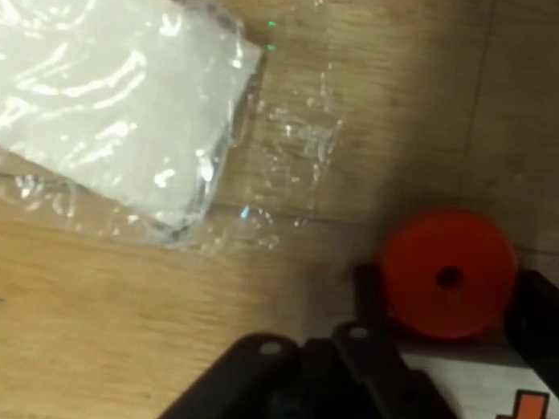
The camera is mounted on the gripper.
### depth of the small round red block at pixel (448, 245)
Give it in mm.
153 mm

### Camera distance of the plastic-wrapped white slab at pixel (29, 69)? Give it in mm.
147 mm

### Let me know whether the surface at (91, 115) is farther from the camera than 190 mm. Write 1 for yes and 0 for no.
0

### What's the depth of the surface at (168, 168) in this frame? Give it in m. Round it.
0.15 m

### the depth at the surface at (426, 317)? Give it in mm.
157 mm

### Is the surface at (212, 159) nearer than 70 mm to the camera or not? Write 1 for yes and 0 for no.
0

